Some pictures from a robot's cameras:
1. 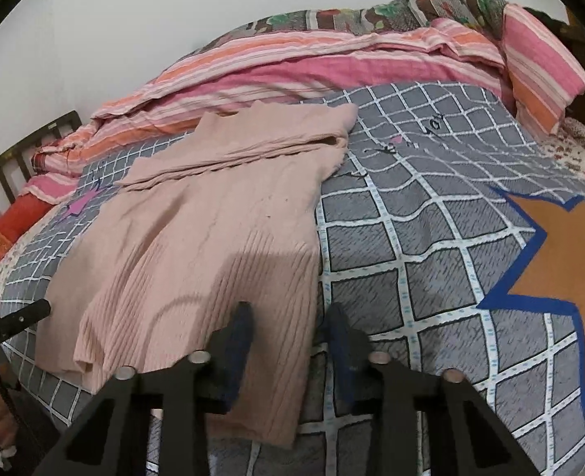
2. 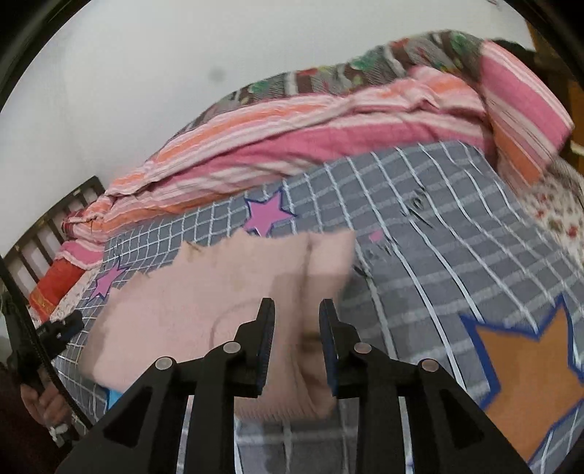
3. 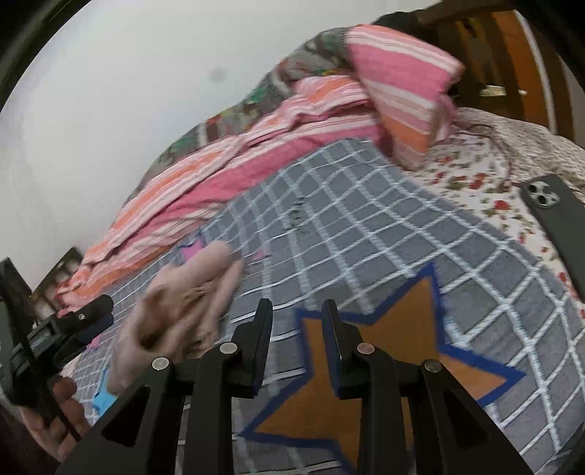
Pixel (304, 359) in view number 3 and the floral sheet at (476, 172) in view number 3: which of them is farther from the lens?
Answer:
the floral sheet at (476, 172) in view number 3
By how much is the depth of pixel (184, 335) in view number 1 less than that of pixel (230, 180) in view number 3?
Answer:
34.5cm
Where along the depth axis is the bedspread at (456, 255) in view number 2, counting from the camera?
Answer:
approximately 19.9cm
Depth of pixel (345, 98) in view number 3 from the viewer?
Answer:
approximately 36.8cm
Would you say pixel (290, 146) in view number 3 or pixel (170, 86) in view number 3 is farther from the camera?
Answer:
pixel (170, 86) in view number 3
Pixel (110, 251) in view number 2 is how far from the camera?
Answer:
approximately 52.8cm
